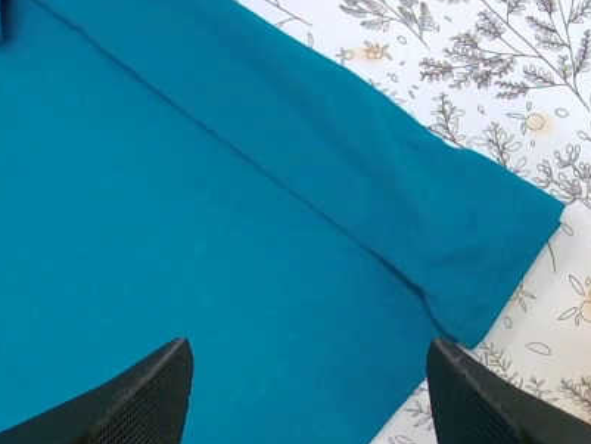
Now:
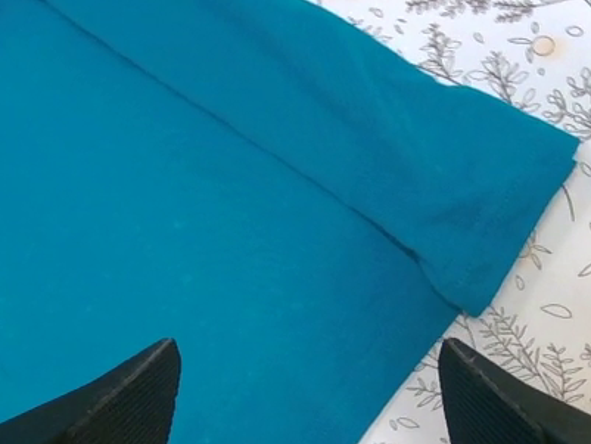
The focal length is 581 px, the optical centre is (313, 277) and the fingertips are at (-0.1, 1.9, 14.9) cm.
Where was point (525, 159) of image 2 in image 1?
[519, 217]
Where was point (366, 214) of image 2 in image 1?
[377, 253]
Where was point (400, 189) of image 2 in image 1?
[410, 233]
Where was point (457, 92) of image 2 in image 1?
[463, 154]
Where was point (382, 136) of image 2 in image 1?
[397, 186]
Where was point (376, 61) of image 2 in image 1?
[394, 121]
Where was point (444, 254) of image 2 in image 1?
[448, 292]
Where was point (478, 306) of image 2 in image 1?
[473, 340]
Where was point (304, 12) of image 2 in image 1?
[330, 71]
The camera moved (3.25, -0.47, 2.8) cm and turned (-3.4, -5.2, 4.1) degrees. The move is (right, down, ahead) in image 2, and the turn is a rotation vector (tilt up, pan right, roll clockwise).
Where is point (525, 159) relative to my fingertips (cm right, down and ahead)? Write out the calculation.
In image 1: (519, 217)
Lens distortion: small
With the camera's turn undone = (519, 217) rotated by (3.4, 5.2, -4.1) degrees = (576, 162)
Parallax in x = 576 - 525 = 51 px
Pixels from centre = 576 - 313 = 263 px
Depth = (focal length × move right - pixels from centre × move ahead) / parallax = (581 × 3.25 - 263 × 2.8) / 51 = (1888.25 - 736.4) / 51 = 1151.85 / 51 = 22.6 cm
Right of the camera = (x - centre x) × depth / focal length = (525 - 313) × 22.6 / 581 = 8.2 cm
Down from the camera = (y - centre y) × depth / focal length = (159 - 277) × 22.6 / 581 = -4.6 cm
From the fingertips = (right, down, depth) - fingertips = (8.2, -4.6, 22.6) - (-0.1, 1.9, 14.9) = (8.3, -6.5, 7.7) cm
Between the fingers? no
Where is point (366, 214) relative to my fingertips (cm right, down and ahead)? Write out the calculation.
In image 1: (377, 253)
Lens distortion: small
With the camera's turn undone = (377, 253) rotated by (3.4, 5.2, -4.1) degrees = (428, 211)
Parallax in x = 428 - 366 = 62 px
Pixels from centre = 428 - 313 = 115 px
Depth = (focal length × move right - pixels from centre × move ahead) / parallax = (581 × 3.25 - 115 × 2.8) / 62 = (1888.25 - 322) / 62 = 1566.25 / 62 = 25.3 cm
Right of the camera = (x - centre x) × depth / focal length = (366 - 313) × 25.3 / 581 = 2.3 cm
Down from the camera = (y - centre y) × depth / focal length = (214 - 277) × 25.3 / 581 = -2.7 cm
From the fingertips = (right, down, depth) - fingertips = (2.3, -2.7, 25.3) - (-0.1, 1.9, 14.9) = (2.4, -4.6, 10.4) cm
Between the fingers? no
